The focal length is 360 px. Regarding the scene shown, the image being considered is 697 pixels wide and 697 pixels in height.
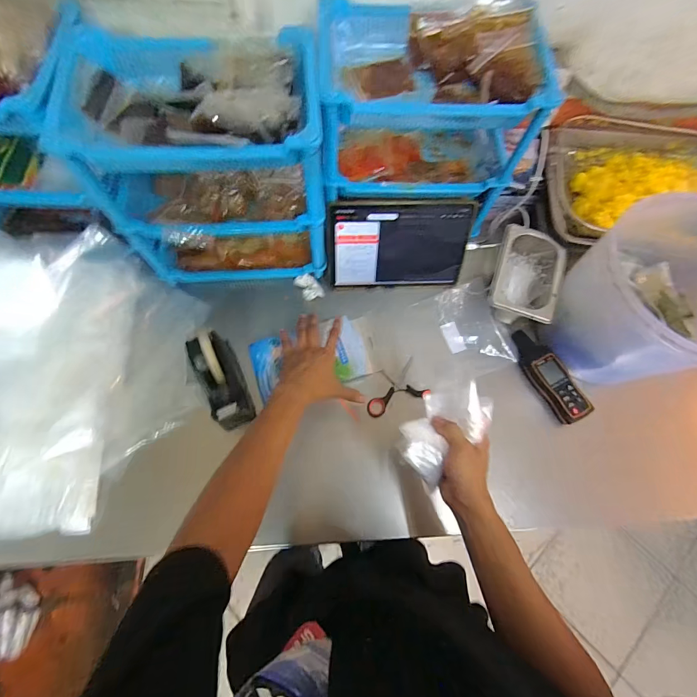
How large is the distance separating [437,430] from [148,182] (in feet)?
1.864

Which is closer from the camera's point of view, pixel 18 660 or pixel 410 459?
pixel 410 459

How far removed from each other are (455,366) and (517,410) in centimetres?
82.8

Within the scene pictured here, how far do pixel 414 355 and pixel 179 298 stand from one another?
17.94 inches

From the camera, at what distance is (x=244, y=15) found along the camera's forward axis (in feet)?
1.613

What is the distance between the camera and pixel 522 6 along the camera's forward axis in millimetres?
492

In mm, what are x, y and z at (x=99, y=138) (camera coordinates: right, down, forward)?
(-311, -262, 445)

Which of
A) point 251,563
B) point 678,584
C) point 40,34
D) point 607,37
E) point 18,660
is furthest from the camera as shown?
point 678,584

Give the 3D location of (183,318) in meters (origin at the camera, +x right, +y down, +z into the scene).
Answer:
(-0.306, -0.056, 0.660)

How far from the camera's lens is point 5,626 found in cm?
102.7

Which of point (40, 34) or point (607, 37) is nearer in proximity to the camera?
point (40, 34)

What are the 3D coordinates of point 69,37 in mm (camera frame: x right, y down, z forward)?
(-342, -381, 437)

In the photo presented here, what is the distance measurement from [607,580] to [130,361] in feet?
5.431

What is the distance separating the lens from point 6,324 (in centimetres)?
55.8

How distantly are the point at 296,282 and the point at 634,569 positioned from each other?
1555 millimetres

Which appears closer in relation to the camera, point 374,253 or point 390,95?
point 390,95

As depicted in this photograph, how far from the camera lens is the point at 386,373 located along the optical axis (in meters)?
0.651

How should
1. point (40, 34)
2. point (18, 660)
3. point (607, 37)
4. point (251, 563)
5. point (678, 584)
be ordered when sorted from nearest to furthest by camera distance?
point (40, 34) → point (607, 37) → point (251, 563) → point (18, 660) → point (678, 584)

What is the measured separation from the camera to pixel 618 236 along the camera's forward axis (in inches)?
19.76

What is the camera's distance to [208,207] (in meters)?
0.575

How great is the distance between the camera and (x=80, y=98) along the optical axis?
431 millimetres

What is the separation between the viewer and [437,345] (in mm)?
691

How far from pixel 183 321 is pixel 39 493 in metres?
0.338
